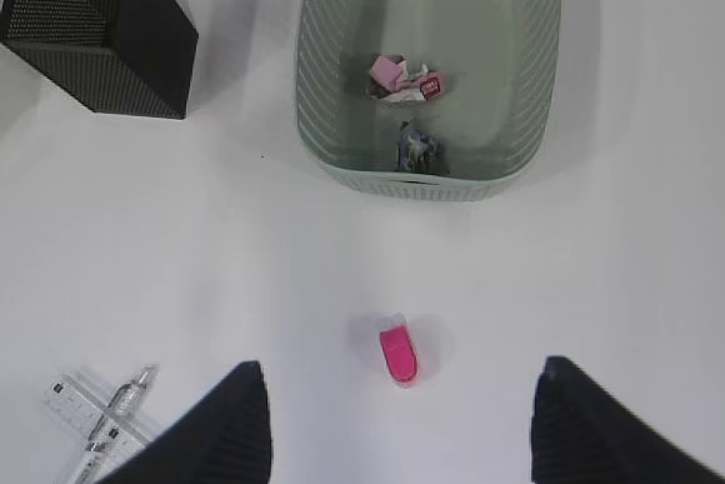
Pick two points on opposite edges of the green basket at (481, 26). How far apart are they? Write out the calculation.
Actual size ~ 15.6 cm
Edges: (296, 86), (553, 86)
Apparent size = 553 - 296 = 257 px
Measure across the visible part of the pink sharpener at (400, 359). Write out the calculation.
Actual size ~ 3.9 cm
Edges: (392, 328), (408, 385)
Apparent size = sqrt((408 - 392)**2 + (385 - 328)**2) = 59 px
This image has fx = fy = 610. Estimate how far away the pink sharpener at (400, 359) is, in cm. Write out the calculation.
Distance = focal length * actual size / apparent size = 610 * 3.9 / 59 = 40.3 cm
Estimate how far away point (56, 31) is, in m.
0.41
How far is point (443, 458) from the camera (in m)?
0.41
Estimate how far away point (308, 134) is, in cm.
37.9
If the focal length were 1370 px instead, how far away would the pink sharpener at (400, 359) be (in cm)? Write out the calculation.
Distance = focal length * actual size / apparent size = 1370 * 3.9 / 59 = 90.6 cm
